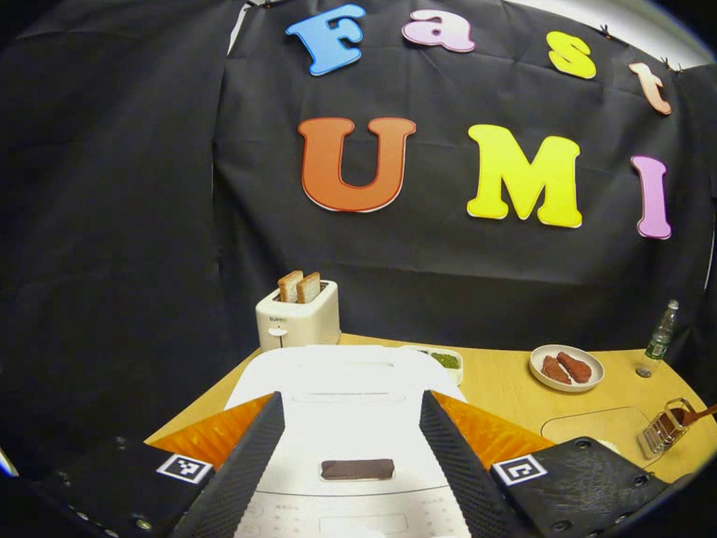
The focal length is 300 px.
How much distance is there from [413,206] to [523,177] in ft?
1.055

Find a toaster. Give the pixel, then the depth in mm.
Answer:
(298, 316), 510 mm

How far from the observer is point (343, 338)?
73.5 centimetres

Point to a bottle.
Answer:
[658, 338]

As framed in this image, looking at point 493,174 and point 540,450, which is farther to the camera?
point 493,174

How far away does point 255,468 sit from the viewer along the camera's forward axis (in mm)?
86

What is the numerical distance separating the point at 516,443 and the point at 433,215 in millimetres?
706

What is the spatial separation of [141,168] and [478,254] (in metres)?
0.894

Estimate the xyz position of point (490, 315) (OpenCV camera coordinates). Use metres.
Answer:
(0.367, 0.146, 0.758)

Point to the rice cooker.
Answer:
[347,396]

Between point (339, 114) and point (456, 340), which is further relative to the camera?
point (456, 340)

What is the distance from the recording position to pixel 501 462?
0.066m

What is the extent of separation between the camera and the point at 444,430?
0.107 m

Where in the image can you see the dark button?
(356, 468)

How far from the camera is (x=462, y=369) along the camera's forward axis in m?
0.591

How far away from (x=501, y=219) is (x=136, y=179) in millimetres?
931

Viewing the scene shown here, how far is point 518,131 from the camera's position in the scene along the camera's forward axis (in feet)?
2.117

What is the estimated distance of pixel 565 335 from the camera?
2.384ft

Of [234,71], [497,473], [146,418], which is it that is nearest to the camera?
[497,473]

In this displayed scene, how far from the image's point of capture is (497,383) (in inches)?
20.94

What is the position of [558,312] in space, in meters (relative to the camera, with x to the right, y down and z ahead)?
(0.584, 0.143, 0.717)
